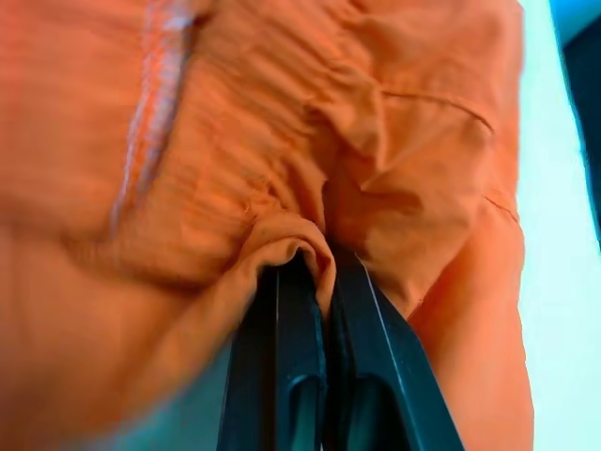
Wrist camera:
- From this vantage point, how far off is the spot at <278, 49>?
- 0.082 meters.
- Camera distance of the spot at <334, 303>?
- 0.067 meters.
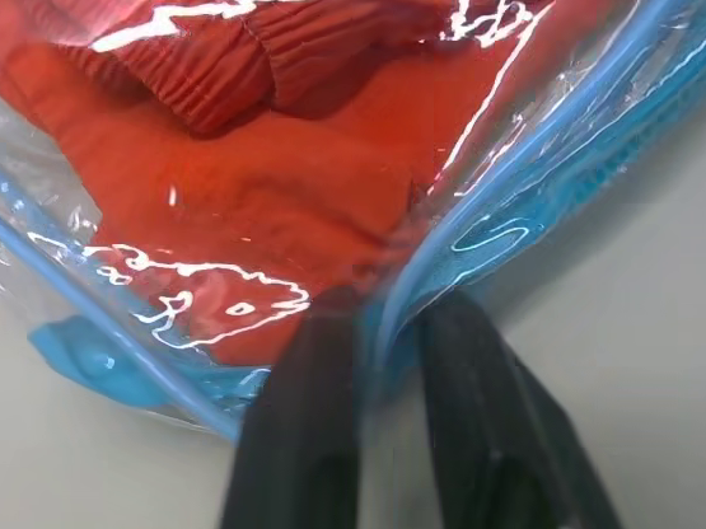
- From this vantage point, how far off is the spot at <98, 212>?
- 0.135 meters.
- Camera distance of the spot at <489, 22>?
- 0.102 meters.
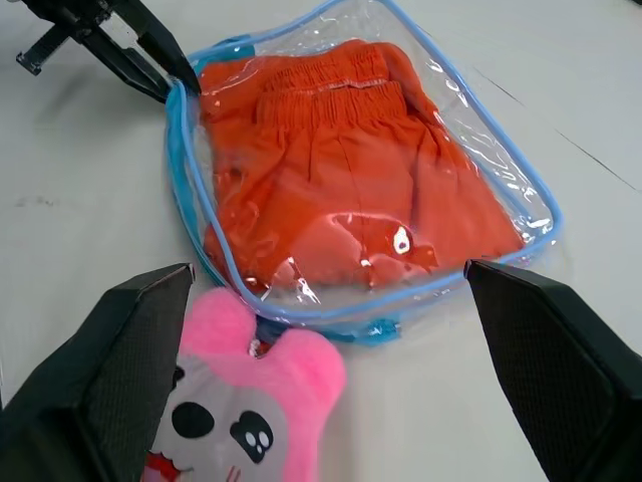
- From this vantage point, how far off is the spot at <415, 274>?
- 0.210 meters.
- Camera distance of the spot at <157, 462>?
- 0.135 meters.
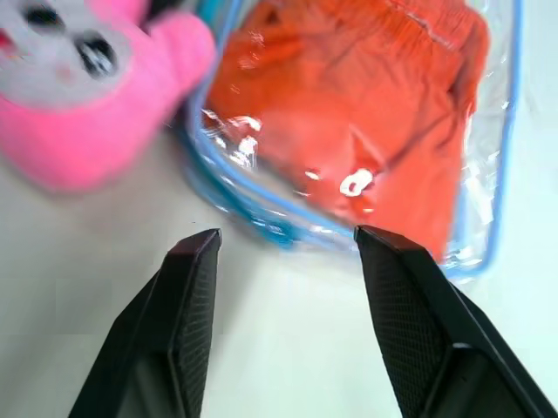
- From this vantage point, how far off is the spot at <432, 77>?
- 0.196 meters.
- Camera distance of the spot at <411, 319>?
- 0.067 meters.
